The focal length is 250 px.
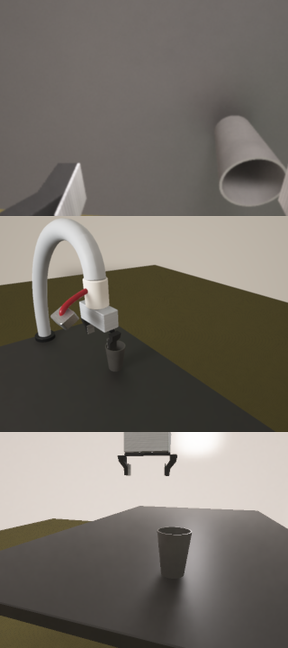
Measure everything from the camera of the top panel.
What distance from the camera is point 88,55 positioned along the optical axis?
13.16 inches

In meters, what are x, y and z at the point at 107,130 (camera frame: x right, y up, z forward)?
(-0.056, -0.034, 0.391)

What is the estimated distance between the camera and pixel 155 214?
0.479m

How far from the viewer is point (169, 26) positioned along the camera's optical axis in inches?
12.11

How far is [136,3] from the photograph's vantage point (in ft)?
0.978

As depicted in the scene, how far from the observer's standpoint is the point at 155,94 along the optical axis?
35.4 cm

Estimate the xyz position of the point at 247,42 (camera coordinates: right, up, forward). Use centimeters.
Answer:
(12.8, 8.1, 31.0)

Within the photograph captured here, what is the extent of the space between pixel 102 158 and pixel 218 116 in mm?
195

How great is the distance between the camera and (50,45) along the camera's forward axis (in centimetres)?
33.1

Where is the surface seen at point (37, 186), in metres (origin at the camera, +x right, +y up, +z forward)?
(-0.188, -0.139, 0.462)

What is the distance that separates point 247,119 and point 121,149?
19.8 centimetres

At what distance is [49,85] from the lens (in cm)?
36.0

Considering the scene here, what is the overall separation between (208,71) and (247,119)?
0.096 metres

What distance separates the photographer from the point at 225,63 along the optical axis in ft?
1.064

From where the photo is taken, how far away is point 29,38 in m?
0.329
